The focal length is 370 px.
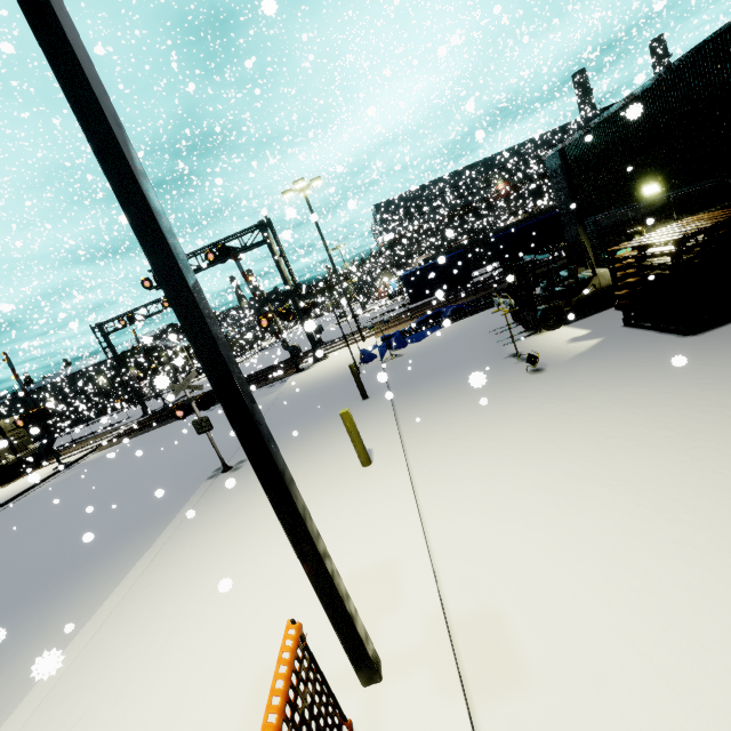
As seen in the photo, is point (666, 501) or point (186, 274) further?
point (666, 501)

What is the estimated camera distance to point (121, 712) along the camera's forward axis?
3.81 m

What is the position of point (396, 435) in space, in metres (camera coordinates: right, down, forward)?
(0.67, 1.49, 7.75)

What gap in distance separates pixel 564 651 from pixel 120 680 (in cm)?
484

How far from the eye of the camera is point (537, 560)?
3.79 meters

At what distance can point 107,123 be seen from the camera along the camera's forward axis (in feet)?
7.27

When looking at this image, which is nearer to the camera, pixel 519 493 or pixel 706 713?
pixel 706 713

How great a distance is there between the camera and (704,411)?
4.97m

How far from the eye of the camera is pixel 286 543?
5.58 meters

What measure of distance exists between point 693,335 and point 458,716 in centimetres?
800

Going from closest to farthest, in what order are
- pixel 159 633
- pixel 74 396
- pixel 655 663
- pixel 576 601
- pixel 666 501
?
pixel 655 663 → pixel 576 601 → pixel 666 501 → pixel 159 633 → pixel 74 396

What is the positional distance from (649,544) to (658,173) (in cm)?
979

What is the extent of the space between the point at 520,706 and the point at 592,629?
85 cm

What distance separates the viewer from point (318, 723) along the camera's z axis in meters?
2.50

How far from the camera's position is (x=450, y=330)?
16844 millimetres

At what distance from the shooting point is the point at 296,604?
14.1ft

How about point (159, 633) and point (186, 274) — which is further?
point (159, 633)

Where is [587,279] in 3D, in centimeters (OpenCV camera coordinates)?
(651, -253, 1071)

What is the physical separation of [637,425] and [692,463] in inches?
42.0

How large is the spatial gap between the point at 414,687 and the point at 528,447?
3.80 m

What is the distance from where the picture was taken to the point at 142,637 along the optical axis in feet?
15.8

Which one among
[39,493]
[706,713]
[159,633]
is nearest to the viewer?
[706,713]

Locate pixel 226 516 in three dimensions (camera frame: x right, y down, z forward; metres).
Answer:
(-2.75, 3.00, 7.23)
